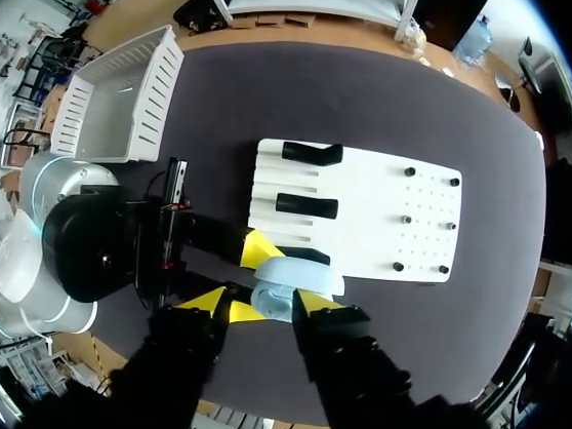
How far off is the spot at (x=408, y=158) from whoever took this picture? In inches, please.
10in from the camera.
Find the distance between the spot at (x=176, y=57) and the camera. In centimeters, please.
I'd estimate 27cm.
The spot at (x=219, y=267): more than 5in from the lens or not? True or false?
true
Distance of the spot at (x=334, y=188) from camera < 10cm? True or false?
false
